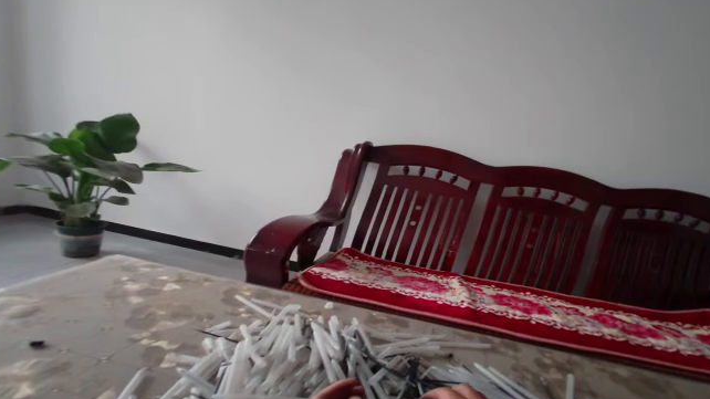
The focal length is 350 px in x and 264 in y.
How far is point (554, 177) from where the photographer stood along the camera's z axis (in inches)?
54.26

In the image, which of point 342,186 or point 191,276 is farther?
point 342,186

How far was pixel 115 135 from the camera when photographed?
1.680m

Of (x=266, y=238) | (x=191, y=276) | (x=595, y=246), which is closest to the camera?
(x=191, y=276)

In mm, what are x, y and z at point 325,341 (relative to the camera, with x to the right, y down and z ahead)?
(-41, 274, 496)

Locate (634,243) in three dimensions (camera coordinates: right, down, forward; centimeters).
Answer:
(115.4, 23.7, 127.5)

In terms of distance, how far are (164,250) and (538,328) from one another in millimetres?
1838

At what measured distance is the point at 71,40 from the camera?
1615 mm

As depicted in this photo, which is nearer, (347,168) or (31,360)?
(31,360)

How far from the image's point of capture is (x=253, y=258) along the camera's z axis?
998 millimetres

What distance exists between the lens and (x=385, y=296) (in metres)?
0.970

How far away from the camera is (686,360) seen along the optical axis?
2.612 feet

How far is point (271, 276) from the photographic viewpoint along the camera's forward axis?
3.272 feet

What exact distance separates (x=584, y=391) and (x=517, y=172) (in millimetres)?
1126

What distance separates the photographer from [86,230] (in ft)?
6.049

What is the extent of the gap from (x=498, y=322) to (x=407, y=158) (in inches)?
35.64

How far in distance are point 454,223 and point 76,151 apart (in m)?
1.536

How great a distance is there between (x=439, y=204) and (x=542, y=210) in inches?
17.12

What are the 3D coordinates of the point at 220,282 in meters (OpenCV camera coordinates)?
(-0.271, 0.228, 0.747)

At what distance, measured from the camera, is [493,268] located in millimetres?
1368

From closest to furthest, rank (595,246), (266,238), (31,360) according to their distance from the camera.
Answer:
1. (31,360)
2. (266,238)
3. (595,246)

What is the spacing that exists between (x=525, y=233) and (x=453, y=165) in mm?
483
